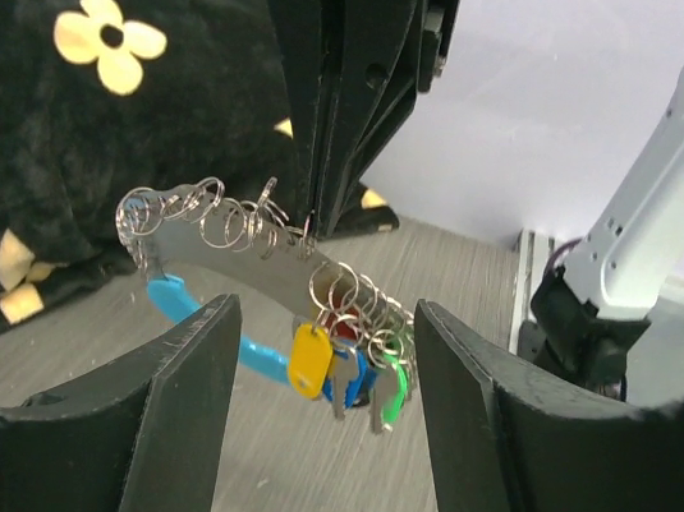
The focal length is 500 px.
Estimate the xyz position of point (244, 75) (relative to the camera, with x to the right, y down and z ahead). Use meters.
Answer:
(-0.108, -0.200, 0.551)

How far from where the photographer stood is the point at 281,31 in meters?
0.171

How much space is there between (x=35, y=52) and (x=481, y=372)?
0.492m

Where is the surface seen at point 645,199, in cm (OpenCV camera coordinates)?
(21.9, -4.1, 36.3)

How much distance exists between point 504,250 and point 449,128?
0.634 ft

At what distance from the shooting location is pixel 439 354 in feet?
0.348

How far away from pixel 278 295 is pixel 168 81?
0.364 m

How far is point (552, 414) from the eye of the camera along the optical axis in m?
0.063

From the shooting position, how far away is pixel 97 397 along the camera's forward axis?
0.241ft

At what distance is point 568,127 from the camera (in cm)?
67.5

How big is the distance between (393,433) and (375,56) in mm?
372

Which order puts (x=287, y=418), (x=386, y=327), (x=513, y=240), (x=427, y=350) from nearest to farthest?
1. (x=427, y=350)
2. (x=386, y=327)
3. (x=287, y=418)
4. (x=513, y=240)

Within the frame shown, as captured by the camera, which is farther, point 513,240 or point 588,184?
point 513,240

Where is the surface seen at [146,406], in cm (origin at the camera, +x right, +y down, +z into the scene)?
(-2.8, 2.2, 7.2)

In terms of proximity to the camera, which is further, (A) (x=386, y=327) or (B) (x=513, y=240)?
(B) (x=513, y=240)

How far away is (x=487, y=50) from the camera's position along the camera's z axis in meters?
0.650

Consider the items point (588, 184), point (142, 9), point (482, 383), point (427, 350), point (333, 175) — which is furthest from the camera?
point (588, 184)

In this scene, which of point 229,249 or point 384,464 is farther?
point 384,464

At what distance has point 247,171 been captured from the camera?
1.887ft

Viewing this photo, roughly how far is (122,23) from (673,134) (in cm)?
48.8

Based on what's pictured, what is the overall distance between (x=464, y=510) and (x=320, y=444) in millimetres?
376

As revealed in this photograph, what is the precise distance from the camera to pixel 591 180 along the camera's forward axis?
706 mm

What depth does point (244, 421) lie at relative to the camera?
0.444m
